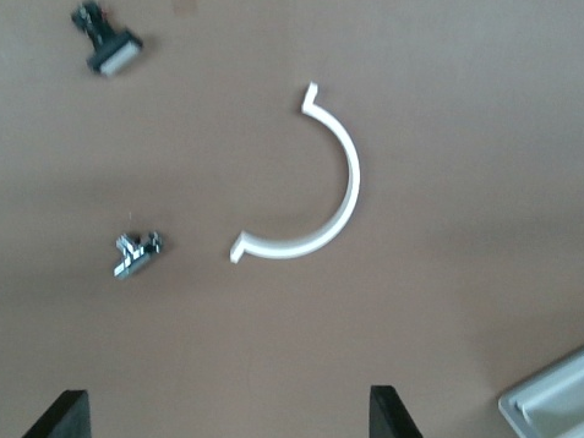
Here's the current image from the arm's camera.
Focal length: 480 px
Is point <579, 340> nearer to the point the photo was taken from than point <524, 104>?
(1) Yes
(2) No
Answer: (2)
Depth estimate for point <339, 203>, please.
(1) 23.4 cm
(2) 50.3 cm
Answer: (2)
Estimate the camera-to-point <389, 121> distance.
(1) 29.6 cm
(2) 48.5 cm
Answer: (2)
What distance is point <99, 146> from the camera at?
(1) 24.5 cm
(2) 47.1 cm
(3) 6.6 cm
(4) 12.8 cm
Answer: (2)
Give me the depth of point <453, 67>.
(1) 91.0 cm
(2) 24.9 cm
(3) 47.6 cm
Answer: (3)
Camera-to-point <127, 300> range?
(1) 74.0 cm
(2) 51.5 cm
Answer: (2)
